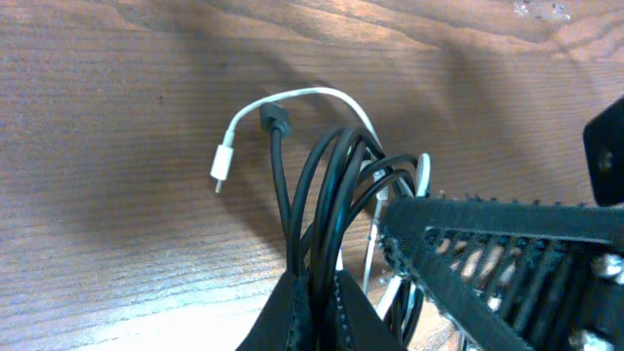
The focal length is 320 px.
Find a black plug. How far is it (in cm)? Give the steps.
Position in the image: (274, 113)
Edges: (260, 119), (289, 119)
Span in pixels = 289 - 260 = 29 px
Physical span ≈ 1.6 cm
Distance = focal length · physical span / span in pixels = 320 · 1.6 / 29 = 17.7 cm
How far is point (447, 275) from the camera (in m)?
0.10
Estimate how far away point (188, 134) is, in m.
0.16
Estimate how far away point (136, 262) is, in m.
0.15
